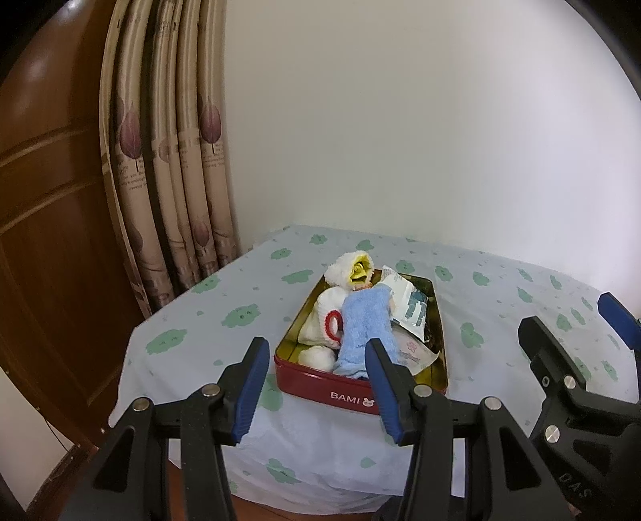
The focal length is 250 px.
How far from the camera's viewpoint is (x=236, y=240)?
0.912 meters

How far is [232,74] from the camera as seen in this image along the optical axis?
1.933 feet

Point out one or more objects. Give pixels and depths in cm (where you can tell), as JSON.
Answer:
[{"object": "red ring", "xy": [327, 322]}, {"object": "brown wooden door", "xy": [43, 200]}, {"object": "blue towel", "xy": [367, 325], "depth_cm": 24.8}, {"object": "red tin", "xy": [353, 394], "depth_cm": 21.4}, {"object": "patterned curtain", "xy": [176, 168], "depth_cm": 60.7}]

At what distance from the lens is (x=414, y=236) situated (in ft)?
2.165

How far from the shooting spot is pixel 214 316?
360 mm

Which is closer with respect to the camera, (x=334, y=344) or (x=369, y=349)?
(x=369, y=349)

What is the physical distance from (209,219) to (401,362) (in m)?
0.766

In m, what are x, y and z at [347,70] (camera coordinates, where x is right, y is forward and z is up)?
(0.084, 0.492, 0.557)

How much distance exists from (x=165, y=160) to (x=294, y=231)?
0.449 meters

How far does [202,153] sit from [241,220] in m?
0.287

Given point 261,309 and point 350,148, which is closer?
point 261,309

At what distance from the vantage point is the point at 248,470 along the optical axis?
7.54 inches

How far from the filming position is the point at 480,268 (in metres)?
0.522

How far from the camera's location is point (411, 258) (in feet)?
1.868

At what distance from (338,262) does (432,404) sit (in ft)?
0.928

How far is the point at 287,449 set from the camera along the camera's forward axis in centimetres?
19.5

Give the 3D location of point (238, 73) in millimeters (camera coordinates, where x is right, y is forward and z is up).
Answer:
(-262, 582, 675)

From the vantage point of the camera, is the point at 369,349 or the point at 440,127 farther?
the point at 440,127
